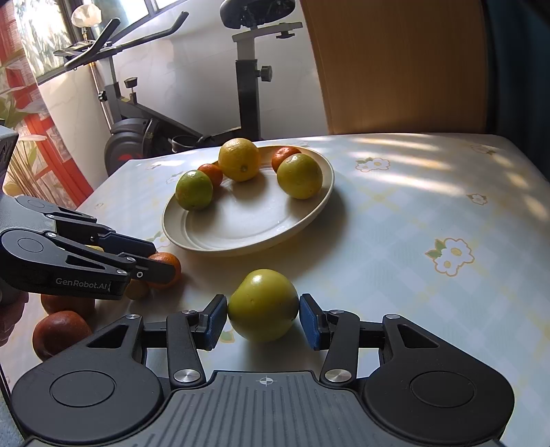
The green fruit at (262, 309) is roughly 0.04 m across.
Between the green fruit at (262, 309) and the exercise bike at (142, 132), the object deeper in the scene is the exercise bike.
